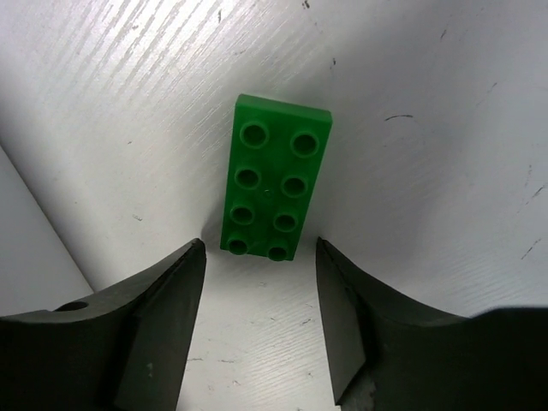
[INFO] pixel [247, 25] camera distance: 9.9 centimeters
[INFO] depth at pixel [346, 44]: 10.0 centimeters
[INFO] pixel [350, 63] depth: 10.4 centimeters
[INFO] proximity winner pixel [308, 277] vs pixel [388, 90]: pixel [388, 90]
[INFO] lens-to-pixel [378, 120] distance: 11.4 centimeters
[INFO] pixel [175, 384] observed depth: 10.8 centimeters
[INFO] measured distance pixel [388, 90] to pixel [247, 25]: 4.8 centimeters
